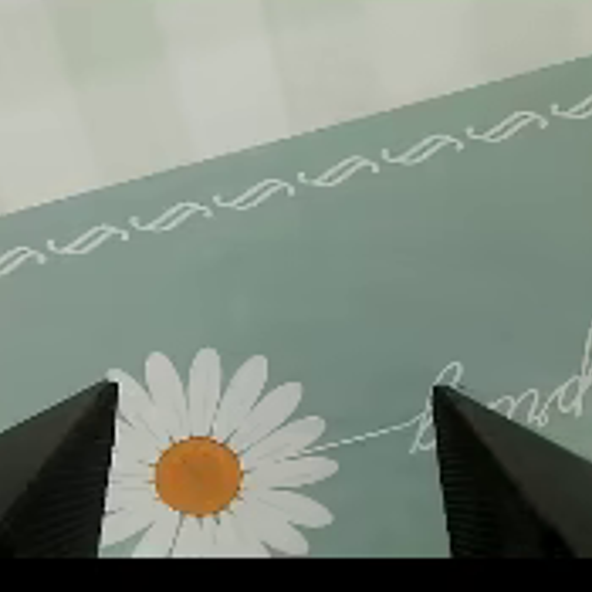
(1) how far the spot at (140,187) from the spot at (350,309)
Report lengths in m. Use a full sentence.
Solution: The straight-line distance between the spot at (140,187) and the spot at (350,309) is 0.100 m.
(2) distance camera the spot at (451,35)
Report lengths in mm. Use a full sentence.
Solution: The z-distance from the camera to the spot at (451,35) is 323 mm.
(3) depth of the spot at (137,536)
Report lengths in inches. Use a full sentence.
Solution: The spot at (137,536) sits 14.1 in from the camera.
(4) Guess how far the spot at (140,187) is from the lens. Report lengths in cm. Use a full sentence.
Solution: From where the picture was taken, the spot at (140,187) is about 32.8 cm away.
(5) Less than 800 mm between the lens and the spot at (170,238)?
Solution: yes
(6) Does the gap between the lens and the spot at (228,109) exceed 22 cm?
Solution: yes
